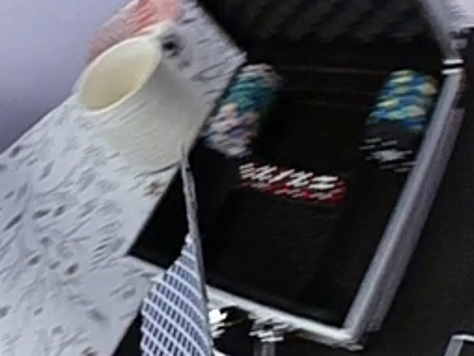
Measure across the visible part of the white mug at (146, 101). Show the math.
Real span ~ 8.5 cm
Endpoints: (101, 135), (181, 76)
Apparent span = sqrt((181 - 101)**2 + (135 - 76)**2) = 99 px
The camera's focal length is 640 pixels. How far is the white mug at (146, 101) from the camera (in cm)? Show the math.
Depth = focal length * real span / apparent span = 640 * 8.5 / 99 = 54.9 cm
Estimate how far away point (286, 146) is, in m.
0.495
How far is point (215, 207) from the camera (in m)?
0.486
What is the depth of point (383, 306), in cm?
36.7
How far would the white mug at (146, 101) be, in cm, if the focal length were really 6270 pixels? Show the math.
Depth = focal length * real span / apparent span = 6270 * 8.5 / 99 = 538.3 cm
